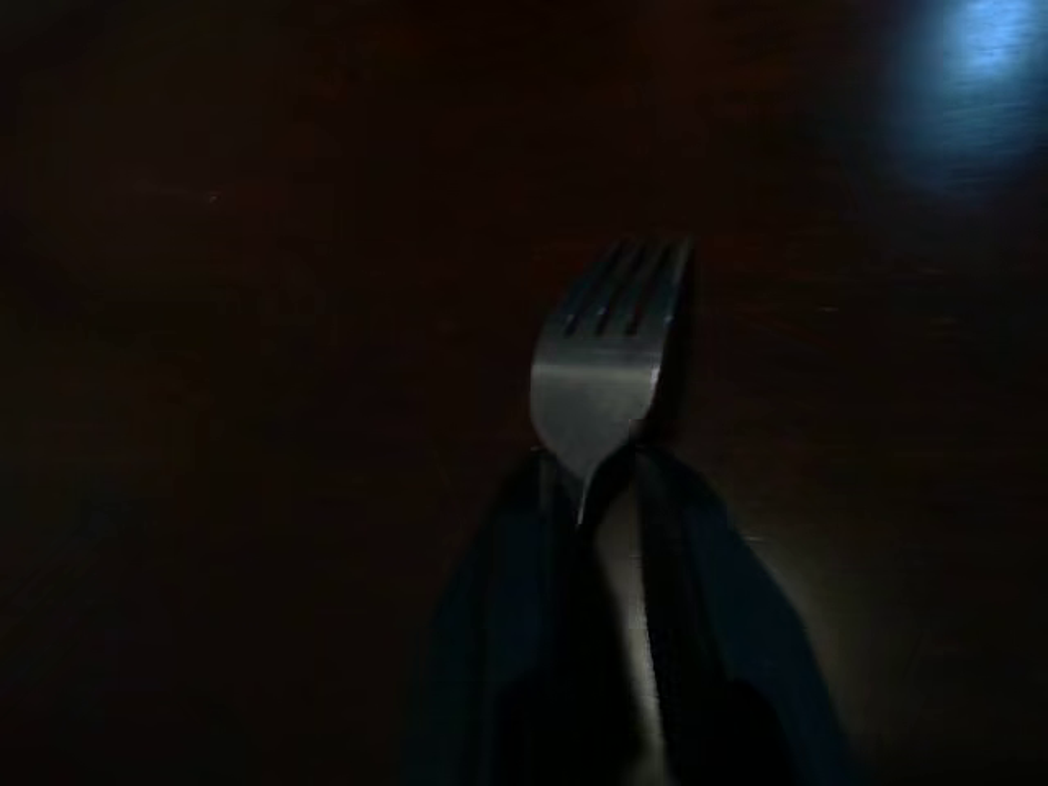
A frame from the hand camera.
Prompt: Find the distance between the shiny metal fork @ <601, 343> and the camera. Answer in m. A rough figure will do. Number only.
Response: 0.11

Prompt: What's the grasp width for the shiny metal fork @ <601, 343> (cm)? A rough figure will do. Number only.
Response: 2

